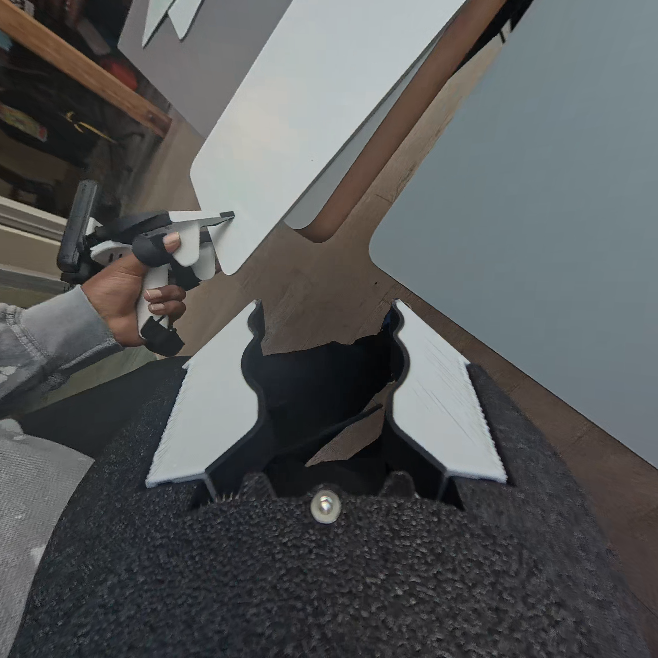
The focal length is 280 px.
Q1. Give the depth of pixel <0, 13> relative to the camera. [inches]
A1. 69.5

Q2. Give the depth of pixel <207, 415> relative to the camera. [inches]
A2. 2.9

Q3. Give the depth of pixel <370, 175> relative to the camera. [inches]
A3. 9.6

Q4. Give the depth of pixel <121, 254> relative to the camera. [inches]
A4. 11.7

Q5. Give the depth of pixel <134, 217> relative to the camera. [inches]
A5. 11.0

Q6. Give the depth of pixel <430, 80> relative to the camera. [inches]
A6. 8.4

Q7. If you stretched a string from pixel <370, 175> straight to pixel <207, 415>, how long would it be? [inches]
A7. 9.5

